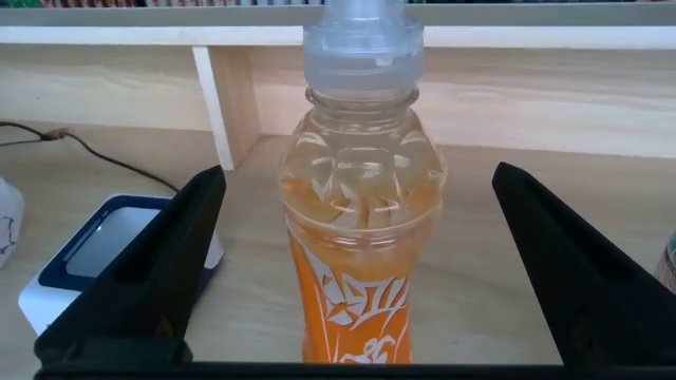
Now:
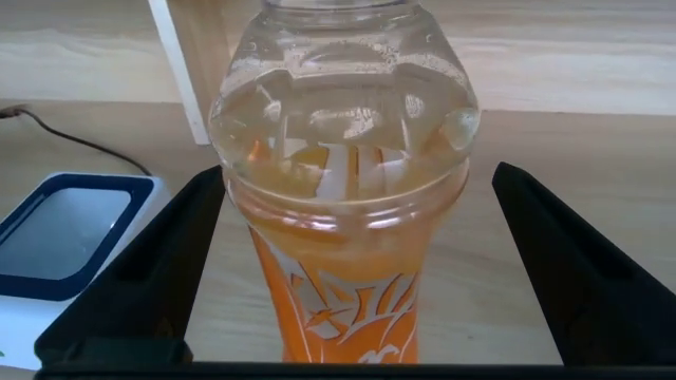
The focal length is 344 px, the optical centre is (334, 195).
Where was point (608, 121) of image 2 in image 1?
[589, 160]
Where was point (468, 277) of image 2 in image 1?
[457, 293]
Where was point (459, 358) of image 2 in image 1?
[447, 361]
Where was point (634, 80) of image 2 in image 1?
[610, 125]
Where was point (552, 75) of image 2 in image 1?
[539, 118]
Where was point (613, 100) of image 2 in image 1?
[593, 142]
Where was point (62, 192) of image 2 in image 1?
[121, 210]
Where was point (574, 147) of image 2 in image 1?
[556, 183]
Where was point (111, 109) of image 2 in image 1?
[144, 134]
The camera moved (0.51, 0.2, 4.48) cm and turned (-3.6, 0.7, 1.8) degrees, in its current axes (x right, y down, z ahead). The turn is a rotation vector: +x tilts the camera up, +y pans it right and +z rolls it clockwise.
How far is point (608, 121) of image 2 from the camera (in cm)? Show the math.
In image 1: (589, 160)
Lens distortion: too large to triangulate
Estimated depth ≈ 36.3 cm
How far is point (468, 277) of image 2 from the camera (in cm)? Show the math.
In image 1: (457, 293)
Lens distortion: small
Without the rotation = (457, 293) rotated by (3.6, -0.7, -1.8) degrees = (453, 266)
Parallax in x = 453 - 468 = -15 px
Pixels from centre = 453 - 334 = 119 px
Depth = (focal length * move right - pixels from centre * move ahead) / parallax = (344 * 0.51 - 119 * 4.48) / (-15) = (175.44 - 533.12) / (-15) = -357.68 / (-15) = 23.8 cm
